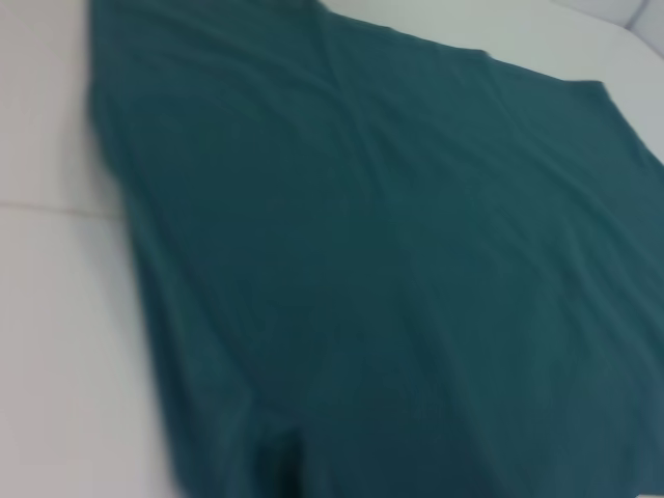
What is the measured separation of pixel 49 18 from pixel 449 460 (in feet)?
1.140

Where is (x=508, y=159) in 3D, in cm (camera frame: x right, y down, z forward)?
(14.4, -7.4, 49.9)

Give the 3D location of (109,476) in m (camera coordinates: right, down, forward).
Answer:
(-0.071, 0.074, 0.209)

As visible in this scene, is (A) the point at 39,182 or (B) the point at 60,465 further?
(A) the point at 39,182

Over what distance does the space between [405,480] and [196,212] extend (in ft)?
0.524

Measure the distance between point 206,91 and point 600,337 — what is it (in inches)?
10.97

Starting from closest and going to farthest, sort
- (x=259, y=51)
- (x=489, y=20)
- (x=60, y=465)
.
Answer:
(x=60, y=465), (x=259, y=51), (x=489, y=20)

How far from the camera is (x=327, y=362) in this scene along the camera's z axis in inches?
10.86

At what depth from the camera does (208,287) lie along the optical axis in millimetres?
280

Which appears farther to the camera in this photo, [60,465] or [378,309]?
[378,309]

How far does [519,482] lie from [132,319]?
0.572ft

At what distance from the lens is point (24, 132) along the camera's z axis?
0.313 m

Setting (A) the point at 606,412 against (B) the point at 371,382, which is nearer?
(B) the point at 371,382

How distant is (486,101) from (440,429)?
375 mm

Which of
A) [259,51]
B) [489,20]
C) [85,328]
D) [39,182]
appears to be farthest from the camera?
[489,20]

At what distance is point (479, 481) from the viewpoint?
260 mm

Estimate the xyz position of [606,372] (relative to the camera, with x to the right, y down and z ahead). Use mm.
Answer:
(152, 65, 345)

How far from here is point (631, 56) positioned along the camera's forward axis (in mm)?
895

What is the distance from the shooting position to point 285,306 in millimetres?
290

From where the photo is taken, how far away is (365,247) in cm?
34.6

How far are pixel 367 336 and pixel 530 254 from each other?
0.161 meters

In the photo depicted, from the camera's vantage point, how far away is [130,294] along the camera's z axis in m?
0.266

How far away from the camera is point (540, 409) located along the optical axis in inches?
12.01
